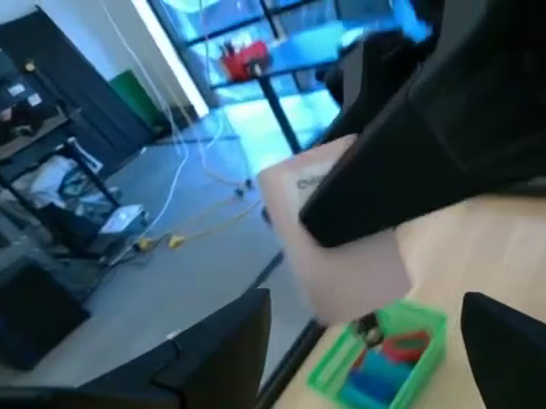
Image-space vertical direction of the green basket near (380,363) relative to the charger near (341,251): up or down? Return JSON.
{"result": "down"}
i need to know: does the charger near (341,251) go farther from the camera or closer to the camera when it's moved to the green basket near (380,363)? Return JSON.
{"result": "farther"}
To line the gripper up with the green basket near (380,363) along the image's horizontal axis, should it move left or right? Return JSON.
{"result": "right"}
